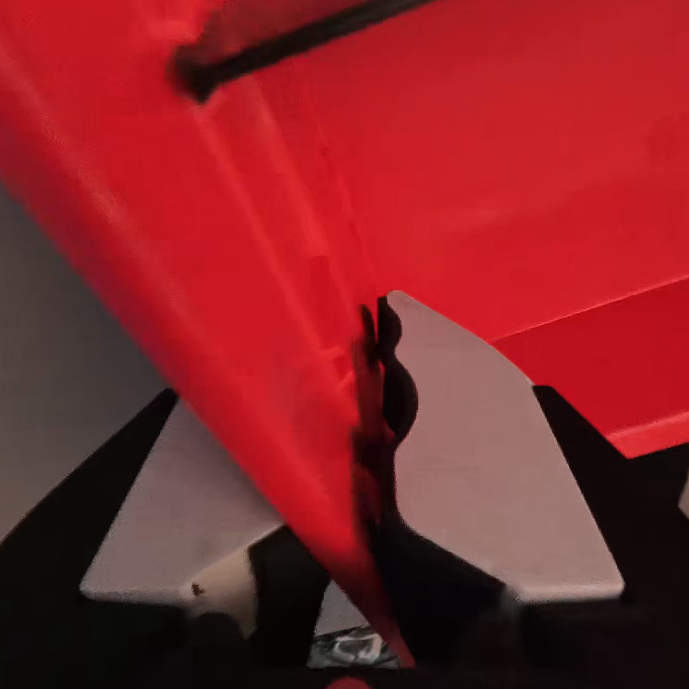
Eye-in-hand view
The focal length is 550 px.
From the viewpoint of this photo, the point at 660,524 is 7.0 cm away.
From the viewpoint of this photo, the point at 383,187 is 14.4 cm away.
From the viewpoint of this photo, the point at 551,409 is 8.9 cm away.
From the viewpoint of this photo, the point at 417,414 is 8.9 cm away.
